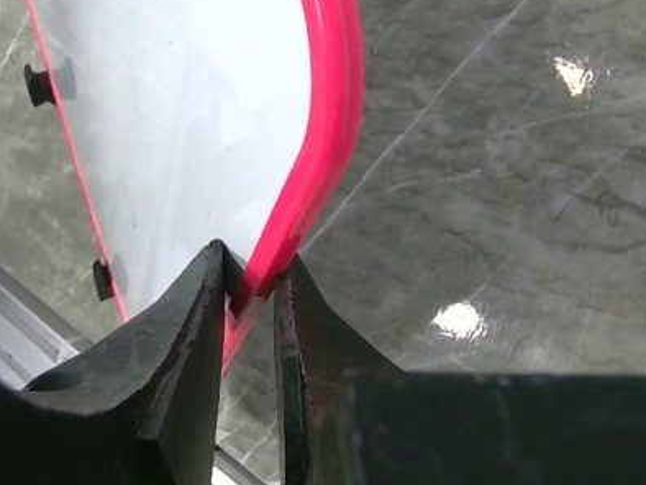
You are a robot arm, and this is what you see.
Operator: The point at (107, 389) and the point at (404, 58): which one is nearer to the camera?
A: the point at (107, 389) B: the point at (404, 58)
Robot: A: the point at (107, 389)
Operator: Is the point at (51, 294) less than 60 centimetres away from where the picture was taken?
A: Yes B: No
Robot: A: Yes
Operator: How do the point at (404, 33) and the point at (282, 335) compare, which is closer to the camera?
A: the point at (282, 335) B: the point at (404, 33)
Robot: A: the point at (282, 335)
